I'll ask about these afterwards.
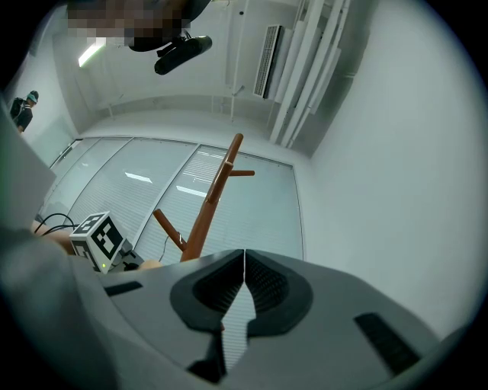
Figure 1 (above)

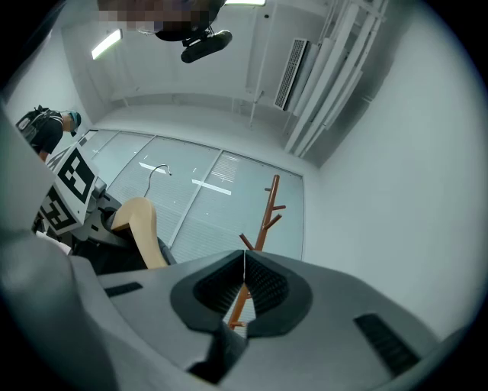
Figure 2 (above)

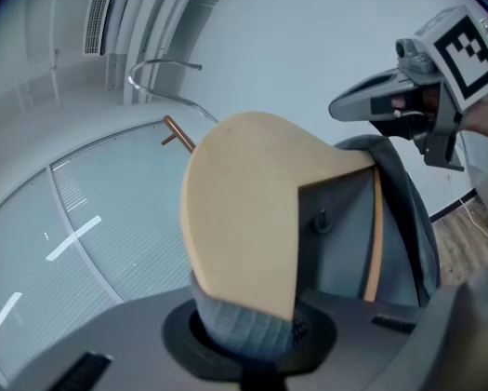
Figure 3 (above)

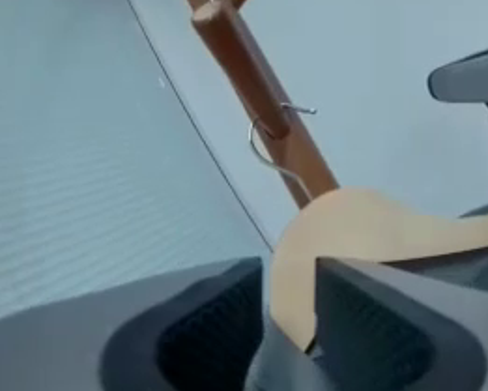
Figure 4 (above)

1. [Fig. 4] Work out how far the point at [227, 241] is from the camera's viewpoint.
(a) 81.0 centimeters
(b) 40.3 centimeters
a
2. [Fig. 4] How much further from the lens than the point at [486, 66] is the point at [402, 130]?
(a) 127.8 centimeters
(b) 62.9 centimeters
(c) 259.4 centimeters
b
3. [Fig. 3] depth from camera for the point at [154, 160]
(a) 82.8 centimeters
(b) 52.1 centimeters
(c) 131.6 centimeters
a
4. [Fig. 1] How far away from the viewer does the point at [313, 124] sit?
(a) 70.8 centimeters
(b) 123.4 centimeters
b
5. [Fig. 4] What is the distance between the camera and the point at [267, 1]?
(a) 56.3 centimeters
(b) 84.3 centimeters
b
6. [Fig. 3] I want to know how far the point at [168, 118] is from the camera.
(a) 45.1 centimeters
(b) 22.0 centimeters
a
